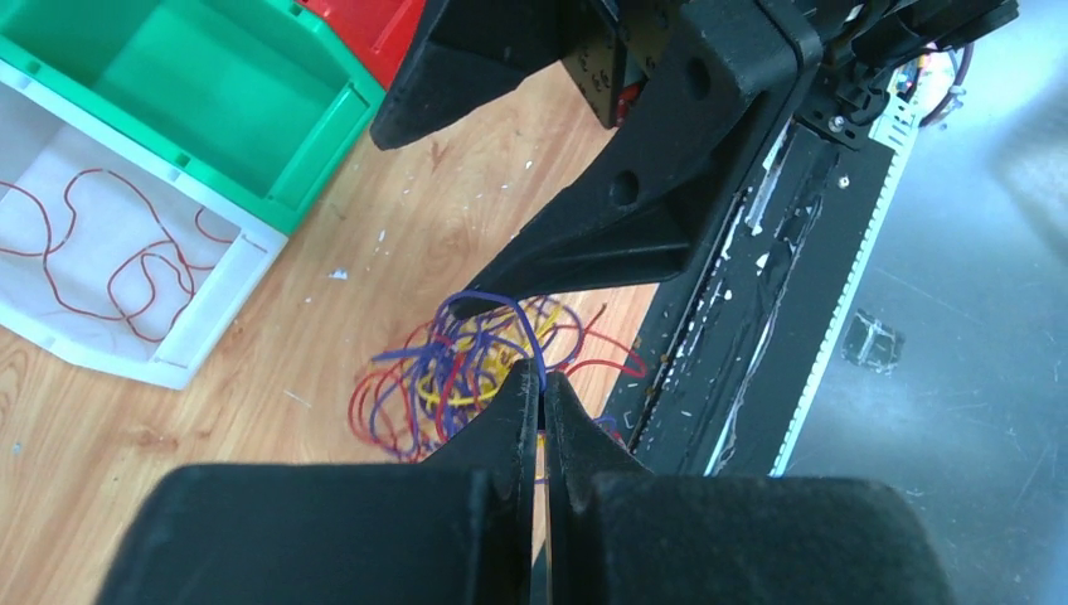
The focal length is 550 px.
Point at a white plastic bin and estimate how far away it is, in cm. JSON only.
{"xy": [135, 257], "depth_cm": 37.0}
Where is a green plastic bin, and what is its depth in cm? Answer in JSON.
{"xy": [224, 81], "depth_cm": 38.7}
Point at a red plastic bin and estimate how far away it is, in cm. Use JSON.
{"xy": [383, 37], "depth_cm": 36.5}
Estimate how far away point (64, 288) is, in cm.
35.8
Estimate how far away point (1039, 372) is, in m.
0.509
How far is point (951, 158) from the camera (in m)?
0.504
